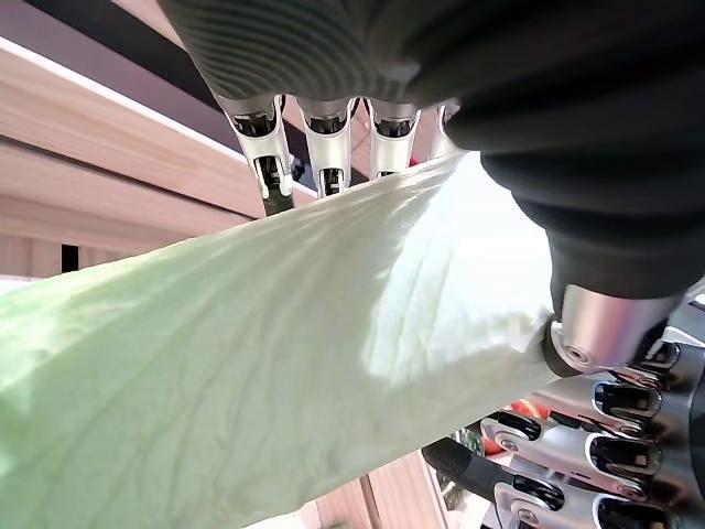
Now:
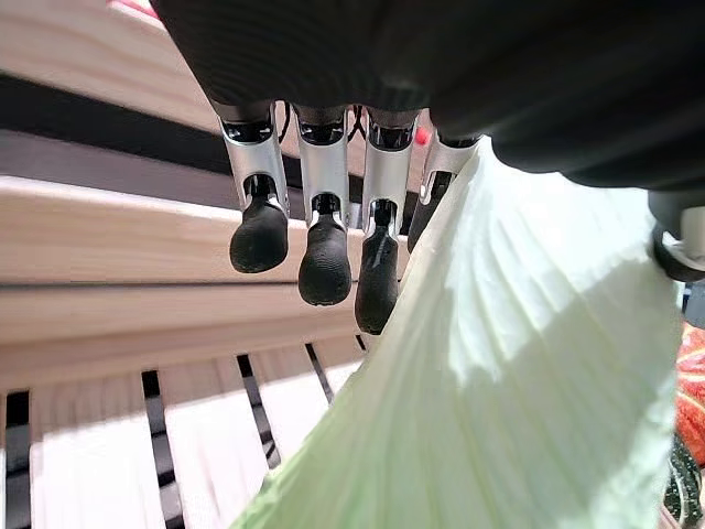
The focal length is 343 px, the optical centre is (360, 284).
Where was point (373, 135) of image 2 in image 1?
on the gripper
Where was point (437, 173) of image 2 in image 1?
moved
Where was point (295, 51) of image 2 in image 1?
on the gripper
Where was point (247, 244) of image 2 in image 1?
moved
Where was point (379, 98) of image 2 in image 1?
on the gripper
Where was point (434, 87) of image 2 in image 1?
on the gripper
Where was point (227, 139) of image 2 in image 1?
on the gripper
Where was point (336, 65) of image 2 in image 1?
on the gripper
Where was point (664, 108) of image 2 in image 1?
on the gripper
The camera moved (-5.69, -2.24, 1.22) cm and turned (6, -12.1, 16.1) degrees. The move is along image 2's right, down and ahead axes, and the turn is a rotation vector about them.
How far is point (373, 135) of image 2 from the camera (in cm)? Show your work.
Same point in image 1: it moves with the camera, so can't triangulate
Depth by eye: about 11.3 cm
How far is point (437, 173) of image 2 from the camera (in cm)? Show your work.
Same point in image 1: it moved, so can't triangulate
Depth by eye: about 11.8 cm
